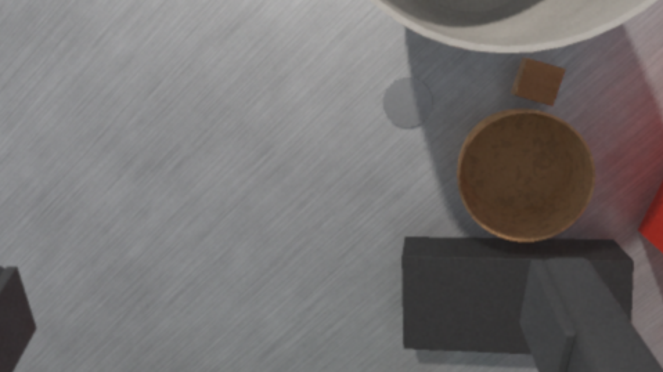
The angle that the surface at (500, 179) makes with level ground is 0 deg.
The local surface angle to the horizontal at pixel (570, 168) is 82 deg.
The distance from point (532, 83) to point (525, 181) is 50 mm.
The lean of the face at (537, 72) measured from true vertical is 90 deg.
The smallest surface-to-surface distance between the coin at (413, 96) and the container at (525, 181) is 21 mm.
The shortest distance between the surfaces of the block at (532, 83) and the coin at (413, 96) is 36 mm.
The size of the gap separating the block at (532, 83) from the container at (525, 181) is 4 mm.
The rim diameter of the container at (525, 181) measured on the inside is 53 mm.
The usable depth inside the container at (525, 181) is 38 mm.
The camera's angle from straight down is 15 deg.
